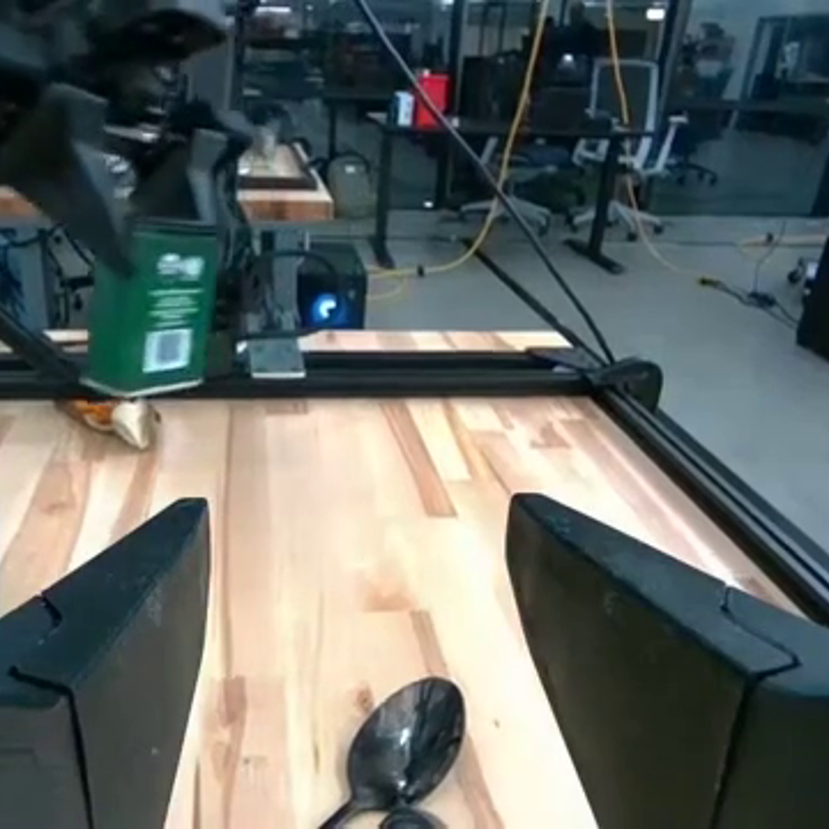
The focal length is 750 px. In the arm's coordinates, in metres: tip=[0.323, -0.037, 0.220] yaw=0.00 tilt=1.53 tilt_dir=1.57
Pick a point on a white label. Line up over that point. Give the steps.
White label: at (166, 351)
Where the gripper would land: below the picture
Gap right in the picture: about -0.076 m
Gap up in the picture: about 0.244 m
Picture right, in the arm's axes = (cos(yaw), sin(yaw)) = (cos(0.00), sin(0.00)) = (1.000, 0.000)
Picture up, in the arm's axes = (-sin(yaw), cos(yaw)) = (0.000, 1.000)
Move = gap right * picture right + gap up * picture up = -0.076 * (1.000, 0.000) + 0.244 * (0.000, 1.000) = (-0.076, 0.244) m
New position = tip + move = (0.323, -0.037) + (-0.076, 0.244) = (0.247, 0.207) m
Length of the move = sqrt((-0.076)^2 + 0.244^2) = 0.256 m
Lined up before the move (within 0.02 m)? 0.256 >= 0.02, so no
